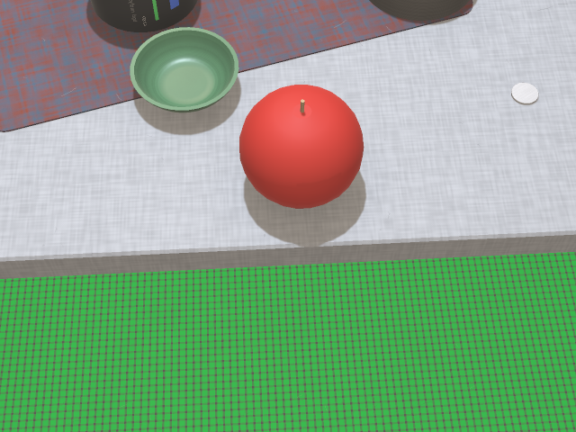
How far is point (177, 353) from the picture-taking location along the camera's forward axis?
54.43 inches

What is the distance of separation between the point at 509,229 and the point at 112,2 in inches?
13.23

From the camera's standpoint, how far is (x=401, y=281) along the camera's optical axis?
4.752 feet

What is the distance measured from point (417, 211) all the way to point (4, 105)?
0.313 m

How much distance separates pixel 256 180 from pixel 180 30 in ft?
0.532

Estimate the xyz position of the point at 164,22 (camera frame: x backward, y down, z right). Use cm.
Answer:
(-70.8, -14.9, -9.6)

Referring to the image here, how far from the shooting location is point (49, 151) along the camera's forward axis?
0.660 metres

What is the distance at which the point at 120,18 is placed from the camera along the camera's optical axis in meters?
0.701

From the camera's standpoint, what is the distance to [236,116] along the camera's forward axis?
2.223 feet

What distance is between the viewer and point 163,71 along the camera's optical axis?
69.2 centimetres

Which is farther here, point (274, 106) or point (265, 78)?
point (265, 78)

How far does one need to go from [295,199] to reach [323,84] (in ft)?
0.444

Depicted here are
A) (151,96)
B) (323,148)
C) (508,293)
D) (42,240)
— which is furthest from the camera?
(508,293)

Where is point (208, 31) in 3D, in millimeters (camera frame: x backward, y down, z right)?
(-691, -139, -60)

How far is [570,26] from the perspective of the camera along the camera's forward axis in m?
0.726

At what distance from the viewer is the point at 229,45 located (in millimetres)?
684

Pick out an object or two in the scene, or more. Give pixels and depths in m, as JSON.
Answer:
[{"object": "bowl", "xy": [184, 69], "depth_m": 0.694}]

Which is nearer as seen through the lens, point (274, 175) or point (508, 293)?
point (274, 175)
